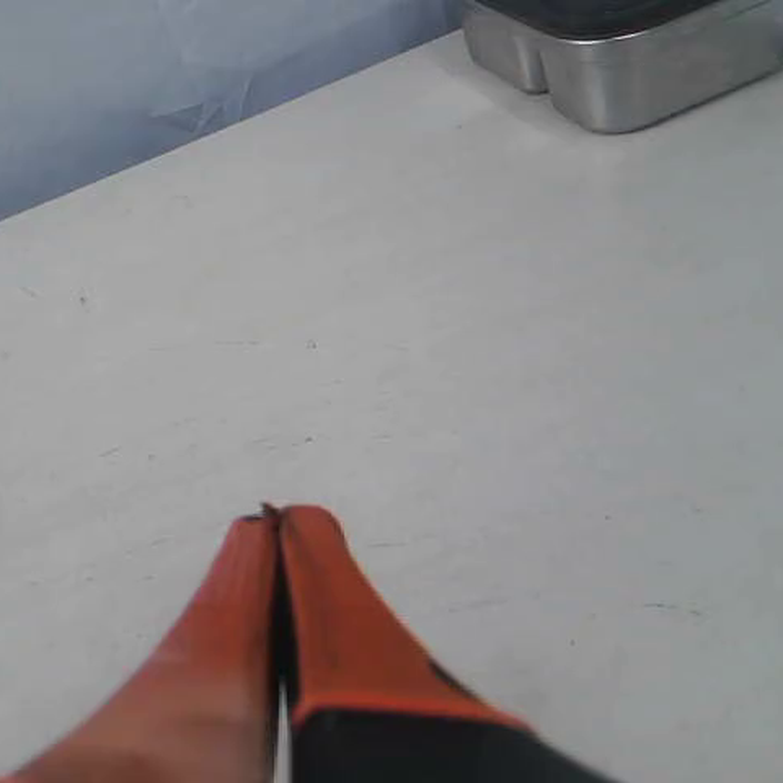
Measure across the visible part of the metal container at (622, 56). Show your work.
Real size: about 18.1 cm
Opposite edges: (483, 67), (780, 67)
Apparent size = 780 - 483 = 297 px
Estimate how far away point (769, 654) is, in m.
0.236
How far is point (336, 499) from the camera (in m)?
0.328
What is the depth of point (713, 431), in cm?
29.7
